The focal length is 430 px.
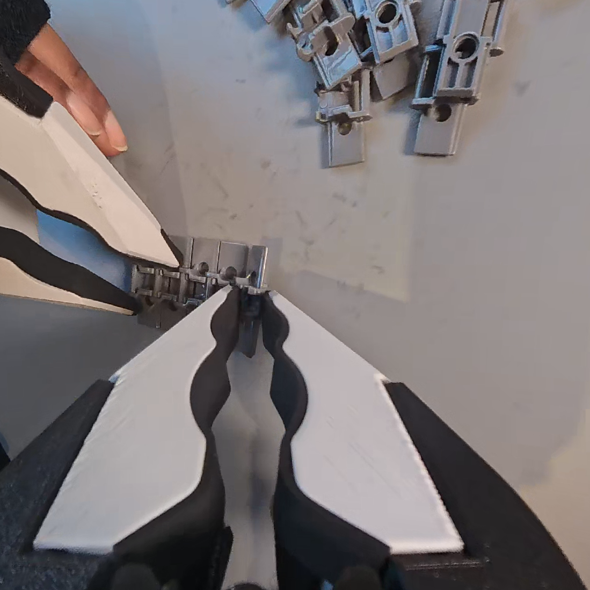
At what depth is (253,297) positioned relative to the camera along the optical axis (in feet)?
0.497

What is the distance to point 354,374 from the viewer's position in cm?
9.9

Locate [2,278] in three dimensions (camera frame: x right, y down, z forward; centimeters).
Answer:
(-10.1, -0.5, 13.9)

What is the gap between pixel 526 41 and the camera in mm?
130

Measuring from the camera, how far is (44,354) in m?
0.200

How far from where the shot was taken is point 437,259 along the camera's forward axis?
139 millimetres

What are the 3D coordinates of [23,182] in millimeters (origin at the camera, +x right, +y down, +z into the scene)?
(-80, -32, 123)

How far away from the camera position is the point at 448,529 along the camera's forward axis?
0.214 feet

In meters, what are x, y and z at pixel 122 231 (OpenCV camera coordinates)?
(-0.058, -0.020, 0.141)

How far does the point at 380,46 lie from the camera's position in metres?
0.131

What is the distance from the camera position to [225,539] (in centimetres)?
17.0

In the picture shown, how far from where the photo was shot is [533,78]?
0.425 ft
